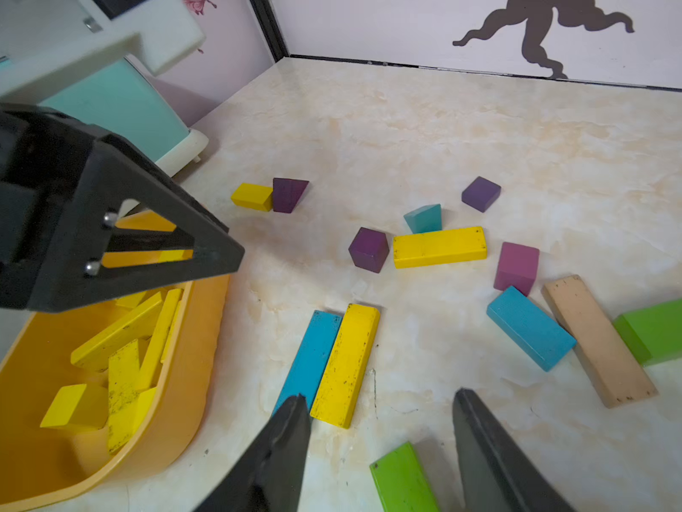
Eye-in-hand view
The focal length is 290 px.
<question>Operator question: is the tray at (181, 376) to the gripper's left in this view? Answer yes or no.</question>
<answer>Yes.</answer>
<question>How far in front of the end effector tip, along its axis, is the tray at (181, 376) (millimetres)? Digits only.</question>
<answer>91</answer>
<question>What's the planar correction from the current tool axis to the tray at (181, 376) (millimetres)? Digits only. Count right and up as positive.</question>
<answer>(-154, -94)</answer>
